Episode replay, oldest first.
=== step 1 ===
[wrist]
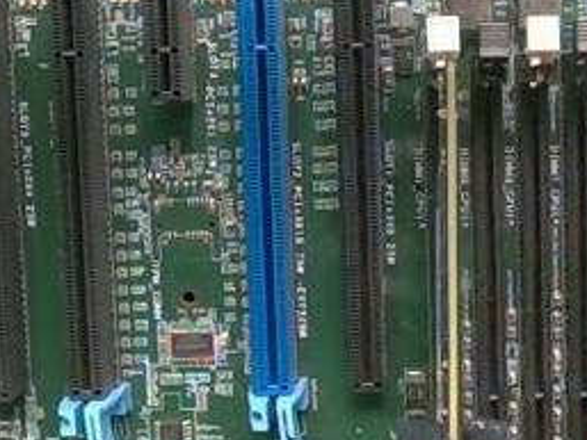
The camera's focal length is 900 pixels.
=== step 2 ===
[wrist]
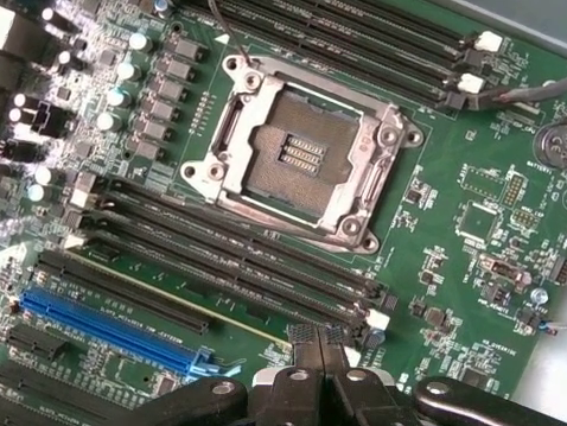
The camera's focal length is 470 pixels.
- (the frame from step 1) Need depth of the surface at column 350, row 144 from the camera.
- approx. 195 millimetres
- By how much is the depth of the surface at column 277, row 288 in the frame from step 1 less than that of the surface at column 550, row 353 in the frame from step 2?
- 49 millimetres
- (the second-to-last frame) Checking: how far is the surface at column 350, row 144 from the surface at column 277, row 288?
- approx. 35 millimetres
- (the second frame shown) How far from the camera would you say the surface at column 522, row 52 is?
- approx. 217 millimetres
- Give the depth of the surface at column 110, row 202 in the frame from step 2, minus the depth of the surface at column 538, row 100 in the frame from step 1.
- 36 millimetres
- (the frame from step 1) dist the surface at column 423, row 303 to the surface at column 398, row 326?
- approx. 8 millimetres
